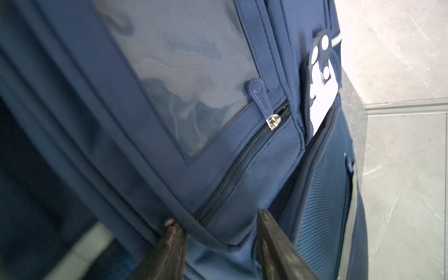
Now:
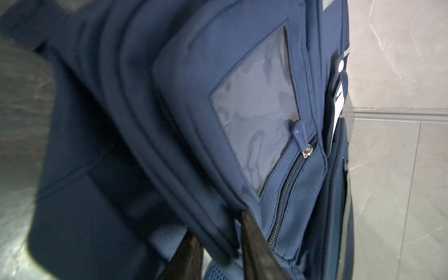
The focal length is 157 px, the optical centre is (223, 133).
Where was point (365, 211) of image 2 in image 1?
[393, 219]
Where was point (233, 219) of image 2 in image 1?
moved
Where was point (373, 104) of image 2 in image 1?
[387, 99]
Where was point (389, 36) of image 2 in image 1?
[389, 26]
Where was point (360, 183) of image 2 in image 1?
[383, 187]
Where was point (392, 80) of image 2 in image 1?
[403, 71]
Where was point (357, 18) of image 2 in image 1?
[349, 13]
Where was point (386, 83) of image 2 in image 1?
[397, 75]
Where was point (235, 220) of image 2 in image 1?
moved
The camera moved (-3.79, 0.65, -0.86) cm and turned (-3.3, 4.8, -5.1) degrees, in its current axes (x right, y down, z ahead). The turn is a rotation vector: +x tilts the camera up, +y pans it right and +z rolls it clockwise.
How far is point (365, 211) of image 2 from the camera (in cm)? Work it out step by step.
Match in image 1: (393, 219)
Lens distortion: small, but non-square pixels can throw off triangulation
Depth ≈ 58.8 cm
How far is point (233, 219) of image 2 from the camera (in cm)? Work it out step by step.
Match in image 1: it moved, so can't triangulate
Depth ≈ 9.8 cm
